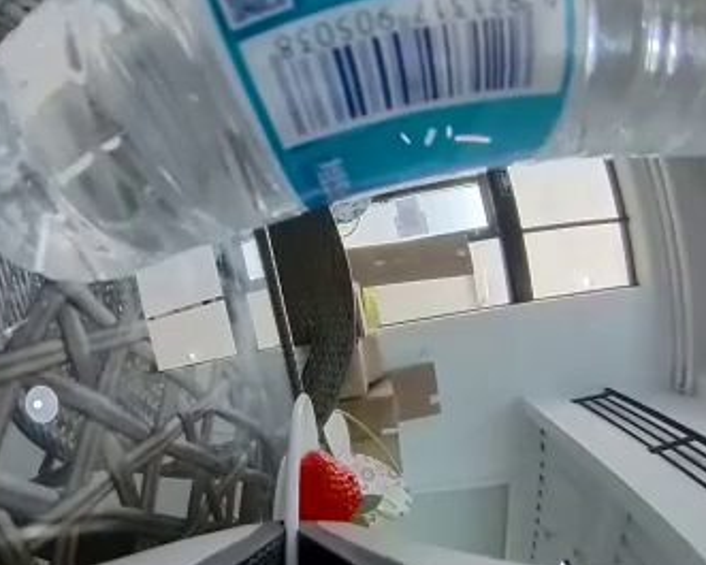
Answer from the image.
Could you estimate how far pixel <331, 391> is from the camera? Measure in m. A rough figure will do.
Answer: 0.52
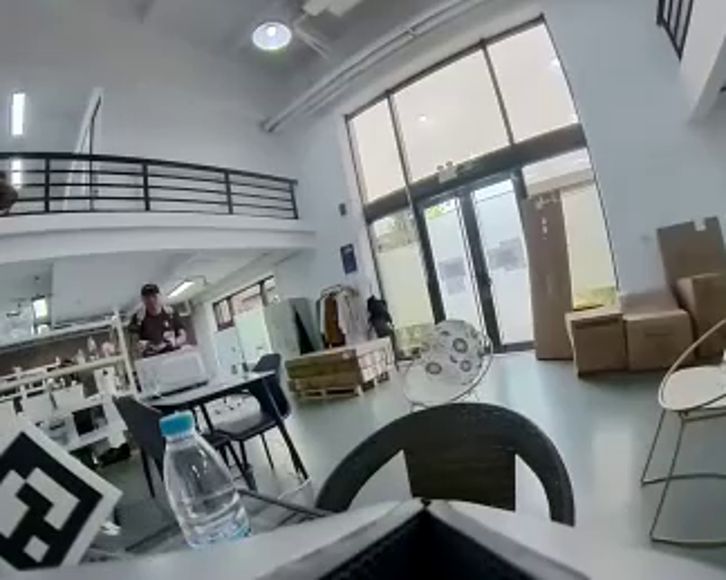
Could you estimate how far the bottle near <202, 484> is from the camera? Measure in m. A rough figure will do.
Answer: 0.27
